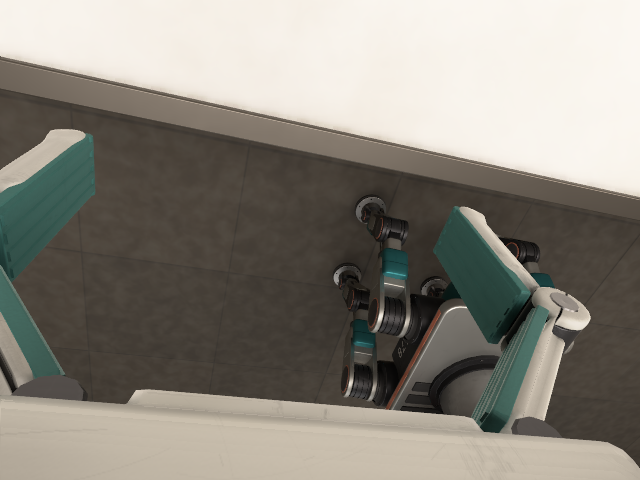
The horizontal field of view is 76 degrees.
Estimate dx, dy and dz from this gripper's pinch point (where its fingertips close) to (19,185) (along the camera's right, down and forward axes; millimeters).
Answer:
(-66, 2, -59)

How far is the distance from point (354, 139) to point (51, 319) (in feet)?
4.71

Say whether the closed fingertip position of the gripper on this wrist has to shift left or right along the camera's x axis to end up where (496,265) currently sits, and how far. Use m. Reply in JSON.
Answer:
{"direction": "right", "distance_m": 0.077}

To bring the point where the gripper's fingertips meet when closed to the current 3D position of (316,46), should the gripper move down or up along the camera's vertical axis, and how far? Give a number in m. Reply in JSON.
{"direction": "up", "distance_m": 0.154}

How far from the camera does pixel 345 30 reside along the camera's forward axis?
0.36 metres

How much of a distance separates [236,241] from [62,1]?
991 millimetres

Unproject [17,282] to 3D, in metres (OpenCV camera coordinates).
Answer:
(-0.967, 0.136, 1.318)

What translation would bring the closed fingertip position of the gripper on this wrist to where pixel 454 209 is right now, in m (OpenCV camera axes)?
(0.073, 0.004, 0.006)

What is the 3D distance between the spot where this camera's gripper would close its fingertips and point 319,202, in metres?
1.08

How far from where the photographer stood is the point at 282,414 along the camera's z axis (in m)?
0.06

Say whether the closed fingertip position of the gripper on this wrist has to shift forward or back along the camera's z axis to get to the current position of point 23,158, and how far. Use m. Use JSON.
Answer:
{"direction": "back", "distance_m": 0.047}

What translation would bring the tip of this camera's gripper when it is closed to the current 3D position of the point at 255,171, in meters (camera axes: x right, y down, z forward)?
(-0.169, -0.178, 1.005)

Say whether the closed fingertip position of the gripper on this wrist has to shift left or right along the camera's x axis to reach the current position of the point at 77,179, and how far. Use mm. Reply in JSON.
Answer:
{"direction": "left", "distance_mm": 69}

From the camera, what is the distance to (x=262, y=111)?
393 mm

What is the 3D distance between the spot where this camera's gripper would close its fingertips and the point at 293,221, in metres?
1.11

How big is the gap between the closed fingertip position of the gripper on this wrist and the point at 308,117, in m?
0.25

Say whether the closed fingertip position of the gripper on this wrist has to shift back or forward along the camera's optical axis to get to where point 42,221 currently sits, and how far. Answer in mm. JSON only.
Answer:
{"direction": "back", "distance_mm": 48}

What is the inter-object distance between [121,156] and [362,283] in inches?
33.38

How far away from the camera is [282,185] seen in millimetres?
1207

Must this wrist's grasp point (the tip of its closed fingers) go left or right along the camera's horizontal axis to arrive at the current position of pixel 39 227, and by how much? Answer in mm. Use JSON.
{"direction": "left", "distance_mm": 68}
